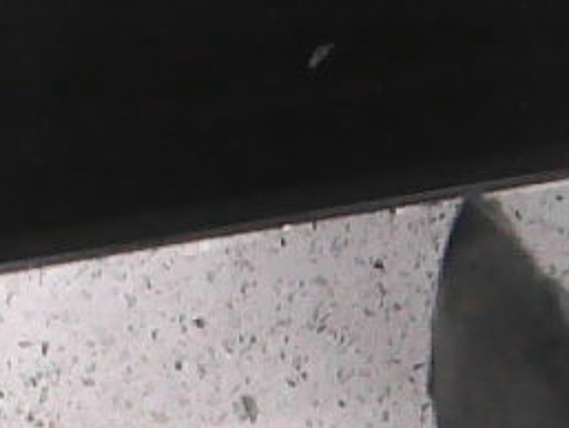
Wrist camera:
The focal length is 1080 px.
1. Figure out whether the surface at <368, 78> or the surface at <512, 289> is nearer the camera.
the surface at <512, 289>
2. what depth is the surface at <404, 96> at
300 mm
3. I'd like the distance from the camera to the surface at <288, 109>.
296 mm
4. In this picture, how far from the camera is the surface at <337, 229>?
285 mm
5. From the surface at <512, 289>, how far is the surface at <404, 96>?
197 mm
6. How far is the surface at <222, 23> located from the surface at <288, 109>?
34 mm
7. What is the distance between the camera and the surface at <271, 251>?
282 mm
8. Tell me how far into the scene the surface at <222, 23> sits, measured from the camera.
306 mm
